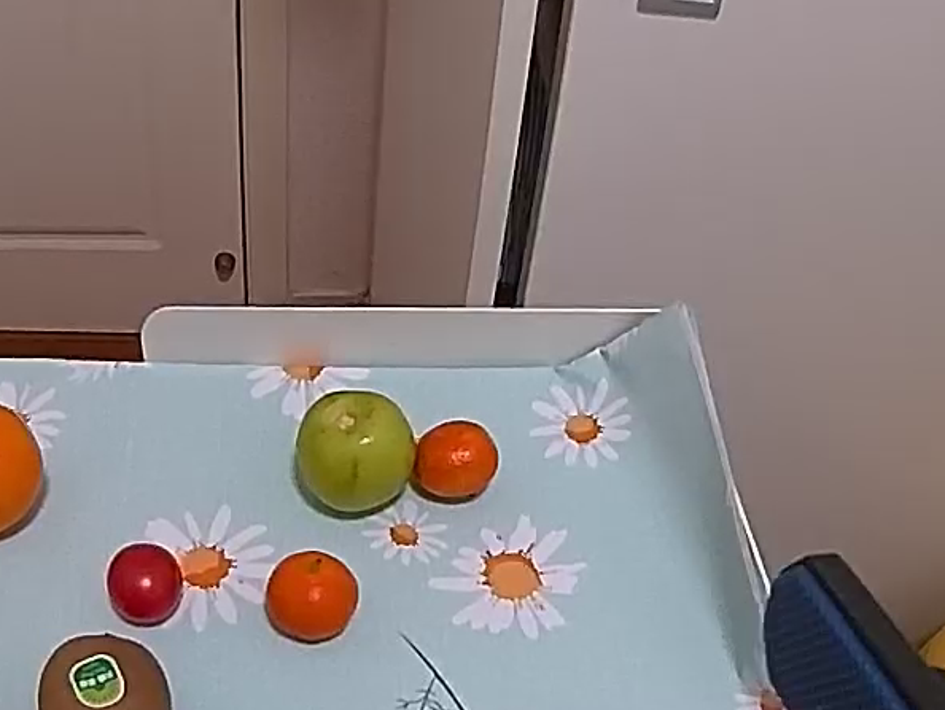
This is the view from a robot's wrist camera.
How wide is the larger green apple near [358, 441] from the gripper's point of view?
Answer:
Approximately 5.1 centimeters
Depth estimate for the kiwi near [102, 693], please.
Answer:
Approximately 31.7 centimeters
